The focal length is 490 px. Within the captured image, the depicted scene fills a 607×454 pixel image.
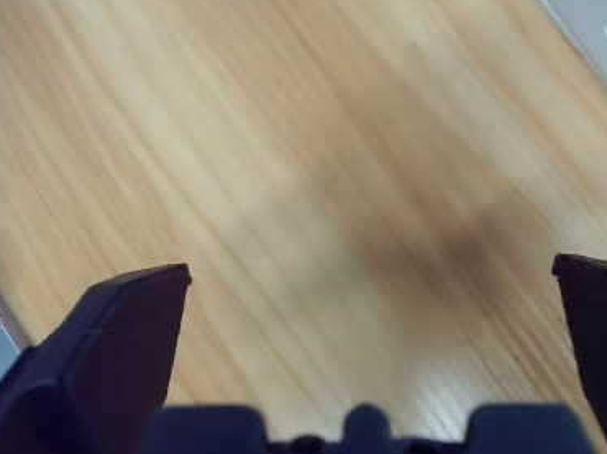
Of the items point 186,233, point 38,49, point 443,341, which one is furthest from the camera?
point 38,49

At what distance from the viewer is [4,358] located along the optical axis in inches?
8.61

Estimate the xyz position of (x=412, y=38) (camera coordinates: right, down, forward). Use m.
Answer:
(0.048, -0.082, 0.222)

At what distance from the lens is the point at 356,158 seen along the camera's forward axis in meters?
0.217

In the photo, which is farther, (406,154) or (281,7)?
(281,7)

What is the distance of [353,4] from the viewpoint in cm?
22.9

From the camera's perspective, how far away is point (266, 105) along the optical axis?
22.7cm

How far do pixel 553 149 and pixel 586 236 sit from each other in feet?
0.131

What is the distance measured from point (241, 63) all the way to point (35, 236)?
0.394ft

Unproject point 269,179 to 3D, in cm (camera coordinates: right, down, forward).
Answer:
(-1.4, -2.0, 22.2)

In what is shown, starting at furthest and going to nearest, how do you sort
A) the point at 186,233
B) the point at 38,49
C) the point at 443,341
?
the point at 38,49 → the point at 186,233 → the point at 443,341

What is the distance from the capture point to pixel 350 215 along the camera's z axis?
213mm

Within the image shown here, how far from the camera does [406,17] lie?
8.82 inches

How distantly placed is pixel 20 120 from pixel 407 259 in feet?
0.609

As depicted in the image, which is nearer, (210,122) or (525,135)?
(525,135)

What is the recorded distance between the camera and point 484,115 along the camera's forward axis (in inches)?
8.31

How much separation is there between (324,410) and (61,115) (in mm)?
177

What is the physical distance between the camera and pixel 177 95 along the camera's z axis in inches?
9.24

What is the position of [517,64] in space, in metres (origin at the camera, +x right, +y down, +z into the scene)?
(0.093, -0.070, 0.212)

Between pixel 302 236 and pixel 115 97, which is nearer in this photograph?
pixel 302 236

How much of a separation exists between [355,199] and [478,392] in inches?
3.87

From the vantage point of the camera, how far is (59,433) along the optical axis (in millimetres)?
80

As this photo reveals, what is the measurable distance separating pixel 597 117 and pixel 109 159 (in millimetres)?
214
